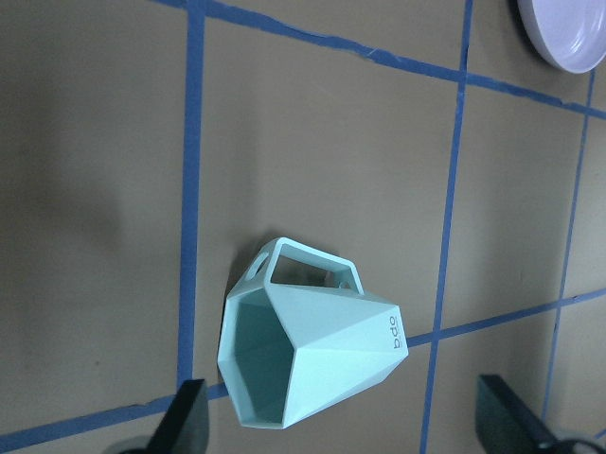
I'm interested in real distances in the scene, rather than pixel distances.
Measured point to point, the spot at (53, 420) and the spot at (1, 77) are 176 mm apart.
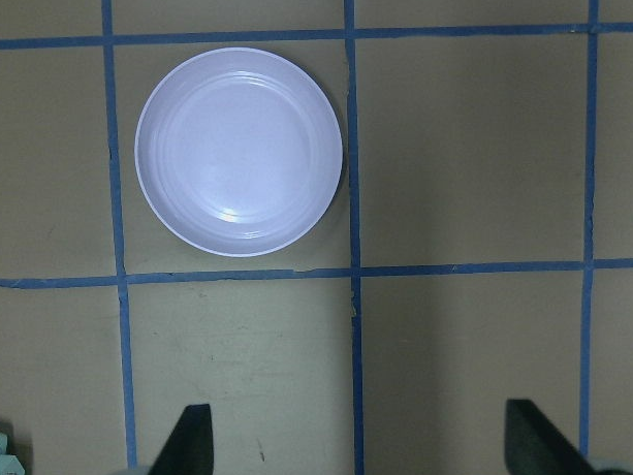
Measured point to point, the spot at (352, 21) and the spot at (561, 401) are 454 mm apart.
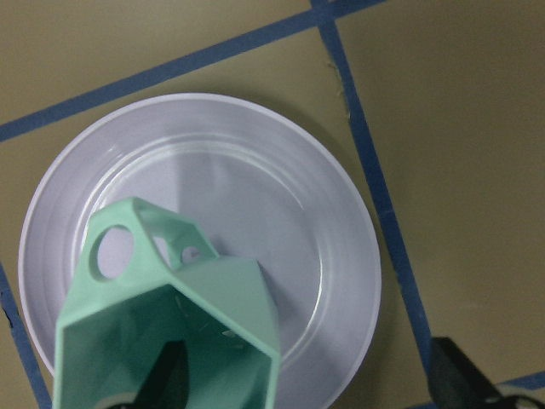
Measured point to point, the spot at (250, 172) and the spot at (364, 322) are 114 mm apart.
